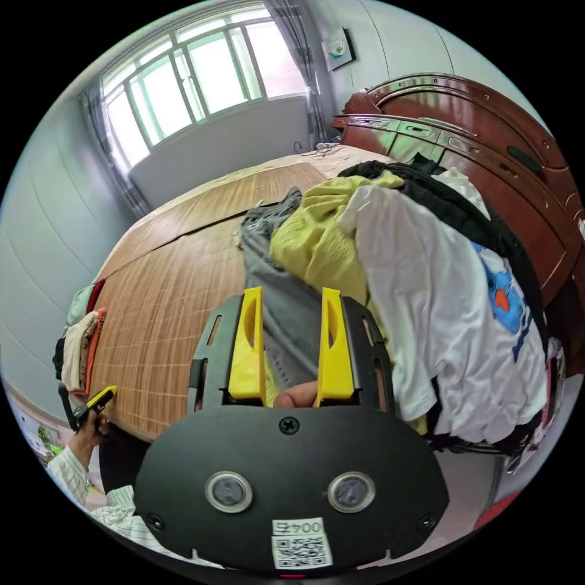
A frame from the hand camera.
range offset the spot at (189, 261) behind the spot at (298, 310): 291 millimetres
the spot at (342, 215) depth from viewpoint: 252 millimetres
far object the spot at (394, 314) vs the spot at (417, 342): the spot at (394, 314)
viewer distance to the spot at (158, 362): 334 millimetres
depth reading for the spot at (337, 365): 69 millimetres
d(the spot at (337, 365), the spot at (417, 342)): 211 millimetres
